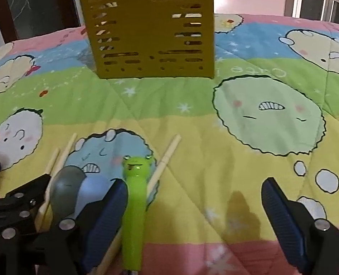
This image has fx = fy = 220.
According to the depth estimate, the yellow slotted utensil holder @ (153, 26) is 0.215 metres from the camera.
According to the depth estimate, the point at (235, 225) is 0.131 metres from the camera.
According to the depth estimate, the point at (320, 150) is 0.155 metres from the camera.
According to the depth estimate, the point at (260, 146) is 0.169 metres from the camera.
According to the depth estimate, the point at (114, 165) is 0.175 metres from the camera.
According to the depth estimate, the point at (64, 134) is 0.210 metres from the camera.
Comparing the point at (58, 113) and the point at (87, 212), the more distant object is the point at (58, 113).
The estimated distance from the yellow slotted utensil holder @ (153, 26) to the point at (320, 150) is 0.205 metres.
